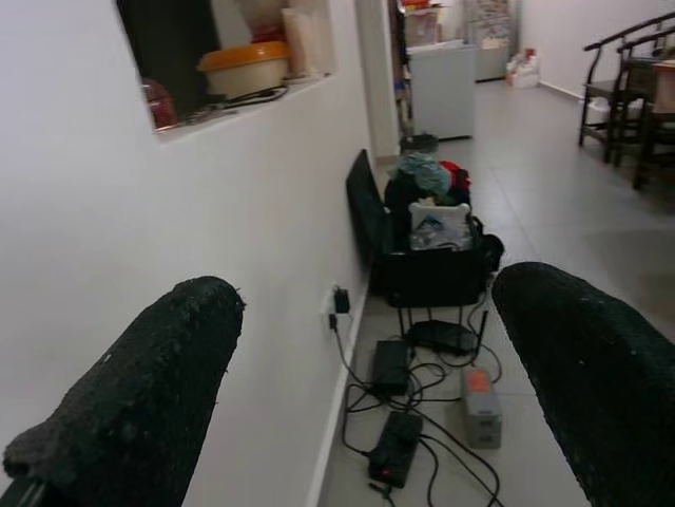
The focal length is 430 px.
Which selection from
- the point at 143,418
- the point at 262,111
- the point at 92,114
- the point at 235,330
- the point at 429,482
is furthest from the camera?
the point at 429,482

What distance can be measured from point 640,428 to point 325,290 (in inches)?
40.30

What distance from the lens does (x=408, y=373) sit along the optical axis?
1.21 meters

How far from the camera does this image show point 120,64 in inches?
16.62

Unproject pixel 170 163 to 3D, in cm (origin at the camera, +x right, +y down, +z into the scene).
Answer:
(-19.7, -10.2, 49.3)

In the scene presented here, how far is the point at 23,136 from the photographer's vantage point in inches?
12.85

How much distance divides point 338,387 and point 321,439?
0.17m

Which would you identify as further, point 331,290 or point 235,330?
point 331,290

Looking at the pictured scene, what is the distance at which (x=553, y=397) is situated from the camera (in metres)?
0.08

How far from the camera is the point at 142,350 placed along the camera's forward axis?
6.8cm

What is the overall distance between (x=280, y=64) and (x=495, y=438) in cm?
107.1

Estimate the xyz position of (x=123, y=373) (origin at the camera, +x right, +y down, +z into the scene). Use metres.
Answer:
(-0.032, 0.018, 0.063)

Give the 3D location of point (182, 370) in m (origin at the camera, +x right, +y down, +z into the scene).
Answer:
(-0.027, 0.020, 0.073)

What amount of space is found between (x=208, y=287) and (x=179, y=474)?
0.04 m

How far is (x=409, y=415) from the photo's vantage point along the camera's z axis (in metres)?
1.09

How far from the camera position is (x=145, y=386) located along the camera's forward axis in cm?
6.3

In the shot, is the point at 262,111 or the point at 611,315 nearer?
the point at 611,315

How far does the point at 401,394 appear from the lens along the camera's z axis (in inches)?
46.18

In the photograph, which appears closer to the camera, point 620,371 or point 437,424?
point 620,371

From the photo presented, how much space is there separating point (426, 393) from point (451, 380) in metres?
0.08

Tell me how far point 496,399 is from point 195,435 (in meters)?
1.05

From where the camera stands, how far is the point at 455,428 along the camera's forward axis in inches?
41.77

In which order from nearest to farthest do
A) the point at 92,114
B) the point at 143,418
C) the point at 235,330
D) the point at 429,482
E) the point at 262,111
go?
the point at 143,418
the point at 235,330
the point at 92,114
the point at 262,111
the point at 429,482
